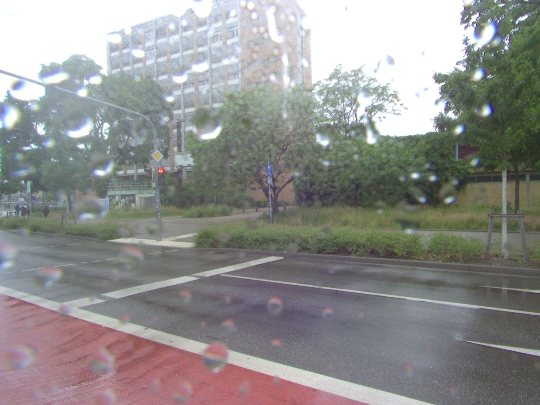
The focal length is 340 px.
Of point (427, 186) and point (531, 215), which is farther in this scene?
point (427, 186)

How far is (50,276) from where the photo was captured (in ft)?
25.9

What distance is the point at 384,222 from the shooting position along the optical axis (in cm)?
1582

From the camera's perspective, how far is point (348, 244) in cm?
967

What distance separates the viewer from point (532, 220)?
12.9 m

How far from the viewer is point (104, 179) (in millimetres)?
41526

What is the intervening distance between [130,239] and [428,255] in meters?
13.1

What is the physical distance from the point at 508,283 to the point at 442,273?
5.49ft

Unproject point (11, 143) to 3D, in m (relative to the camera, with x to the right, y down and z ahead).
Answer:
(-31.65, -7.02, 43.39)

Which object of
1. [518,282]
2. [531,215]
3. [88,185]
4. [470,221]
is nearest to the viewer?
[518,282]

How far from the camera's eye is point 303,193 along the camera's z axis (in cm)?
2970

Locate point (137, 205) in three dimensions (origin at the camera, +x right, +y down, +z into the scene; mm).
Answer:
(-13974, 364, 36695)

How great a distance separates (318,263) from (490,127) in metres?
5.57

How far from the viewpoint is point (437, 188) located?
83.5 feet

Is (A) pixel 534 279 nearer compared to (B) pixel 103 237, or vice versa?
(A) pixel 534 279

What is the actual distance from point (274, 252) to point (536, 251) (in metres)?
6.59

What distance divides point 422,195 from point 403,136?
477 cm

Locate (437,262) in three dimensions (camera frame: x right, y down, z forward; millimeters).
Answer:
(4149, 1431, 8185)

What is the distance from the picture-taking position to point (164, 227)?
70.0 feet

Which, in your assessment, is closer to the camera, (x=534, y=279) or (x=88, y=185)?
(x=534, y=279)

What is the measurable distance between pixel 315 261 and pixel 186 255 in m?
4.31

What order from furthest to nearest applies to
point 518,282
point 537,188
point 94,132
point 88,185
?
point 94,132 → point 88,185 → point 537,188 → point 518,282

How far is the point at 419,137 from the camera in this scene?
997 inches
